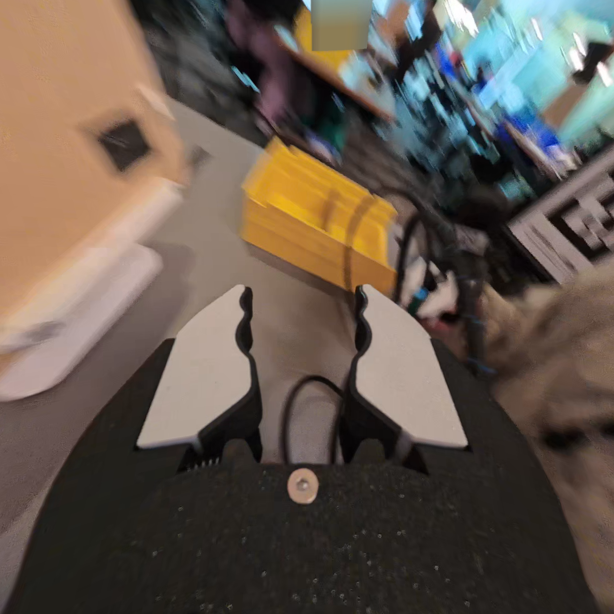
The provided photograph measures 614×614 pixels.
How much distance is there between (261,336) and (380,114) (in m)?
1.62

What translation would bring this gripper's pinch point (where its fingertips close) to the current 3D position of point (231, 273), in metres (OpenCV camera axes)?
(-0.122, -0.044, 0.277)

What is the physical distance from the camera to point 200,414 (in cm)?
6.6

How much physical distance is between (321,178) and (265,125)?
1.56 meters

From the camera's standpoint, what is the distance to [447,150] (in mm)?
3700

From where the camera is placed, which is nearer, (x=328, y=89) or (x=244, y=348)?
(x=244, y=348)

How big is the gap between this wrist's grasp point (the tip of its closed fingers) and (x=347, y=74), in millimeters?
1923

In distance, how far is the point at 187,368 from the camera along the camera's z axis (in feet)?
0.26

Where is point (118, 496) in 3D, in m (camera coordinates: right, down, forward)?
(-0.037, 0.037, 0.051)

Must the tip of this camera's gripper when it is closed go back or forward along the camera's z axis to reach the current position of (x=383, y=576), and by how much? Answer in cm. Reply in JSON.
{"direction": "back", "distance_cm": 10.4}

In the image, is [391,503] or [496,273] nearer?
[391,503]

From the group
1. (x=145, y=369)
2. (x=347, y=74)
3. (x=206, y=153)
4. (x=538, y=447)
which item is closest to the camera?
(x=145, y=369)

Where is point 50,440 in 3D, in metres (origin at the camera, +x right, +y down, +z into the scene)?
(-0.233, 0.121, 0.234)

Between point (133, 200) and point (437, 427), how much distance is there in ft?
1.00

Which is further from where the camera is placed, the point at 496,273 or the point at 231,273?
the point at 496,273

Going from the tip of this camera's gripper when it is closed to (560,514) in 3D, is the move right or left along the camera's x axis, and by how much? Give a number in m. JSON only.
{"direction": "right", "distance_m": 0.049}

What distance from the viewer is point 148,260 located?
0.36m

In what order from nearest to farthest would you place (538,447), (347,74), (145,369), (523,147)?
1. (145,369)
2. (538,447)
3. (347,74)
4. (523,147)

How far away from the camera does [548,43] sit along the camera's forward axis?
3211 millimetres

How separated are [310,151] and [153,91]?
1420 millimetres

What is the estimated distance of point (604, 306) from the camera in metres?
0.39

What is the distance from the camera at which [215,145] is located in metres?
0.59

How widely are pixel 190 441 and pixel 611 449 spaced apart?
516mm

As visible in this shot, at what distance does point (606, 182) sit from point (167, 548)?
85.8 cm

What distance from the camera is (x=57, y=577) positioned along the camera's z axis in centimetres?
4.2

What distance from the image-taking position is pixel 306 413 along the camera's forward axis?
0.35 meters

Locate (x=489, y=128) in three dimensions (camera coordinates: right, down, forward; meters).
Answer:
(1.826, -1.790, 2.582)
